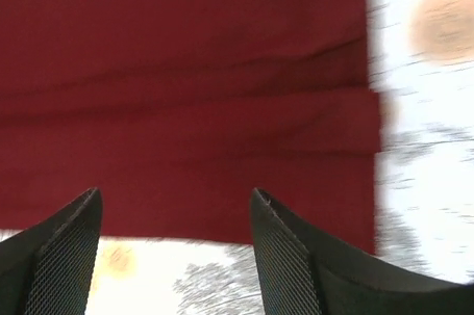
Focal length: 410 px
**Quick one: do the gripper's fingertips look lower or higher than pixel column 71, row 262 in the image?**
higher

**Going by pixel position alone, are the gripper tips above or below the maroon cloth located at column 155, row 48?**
below

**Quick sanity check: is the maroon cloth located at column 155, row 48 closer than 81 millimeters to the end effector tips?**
no

